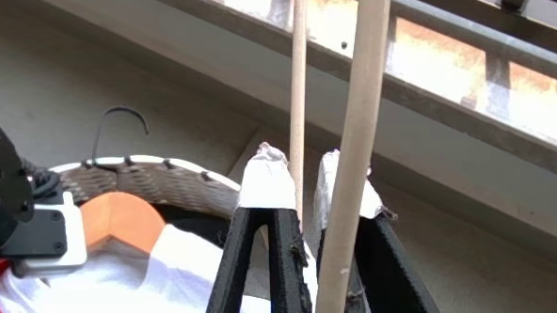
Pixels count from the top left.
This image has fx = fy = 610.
What's the camera's distance to the point at column 125, row 16? In cm, please.

Around 85.0 cm.

Ranking the point at column 527, row 125 and the point at column 326, row 106 by distance from the camera, which comes out farther?

The point at column 326, row 106, by depth.

What is the true 3D distance from the point at column 125, row 16 to the point at column 527, row 125? In cm, please.

About 53.9 cm apart.

distance the point at column 326, row 106 and the point at column 263, row 23
In cm, please.

I get 15.1 cm.

Give me the depth of the point at column 472, row 54. In cm, please.

Roughly 63.0 cm.

